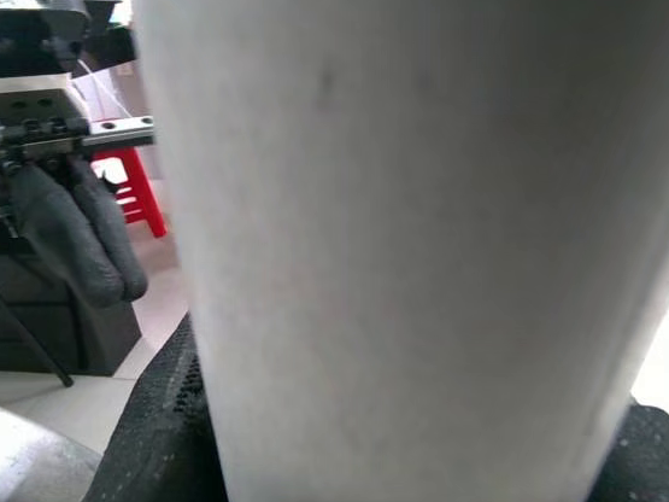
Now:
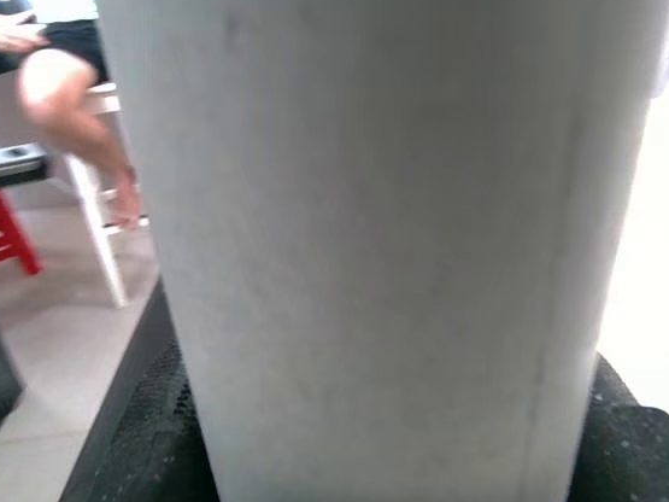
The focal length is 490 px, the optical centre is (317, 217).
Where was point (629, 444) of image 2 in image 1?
on the gripper
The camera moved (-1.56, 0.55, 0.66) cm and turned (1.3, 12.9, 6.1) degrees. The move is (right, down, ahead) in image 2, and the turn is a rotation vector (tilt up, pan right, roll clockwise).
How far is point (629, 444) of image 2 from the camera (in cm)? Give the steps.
In image 1: it moves with the camera, so can't triangulate
Estimated depth ≈ 6.0 cm
